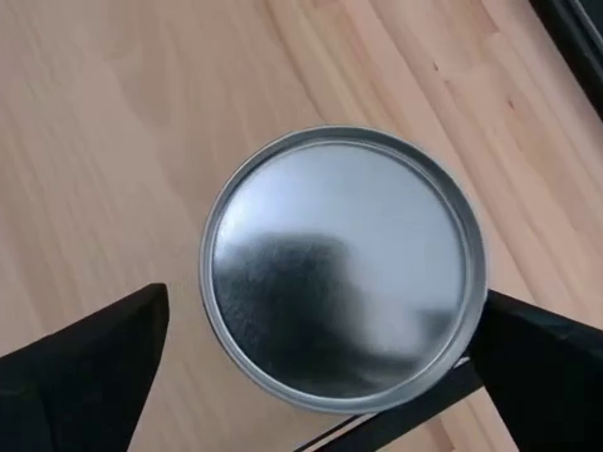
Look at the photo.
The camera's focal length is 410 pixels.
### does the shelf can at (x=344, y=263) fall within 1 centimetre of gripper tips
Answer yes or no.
No

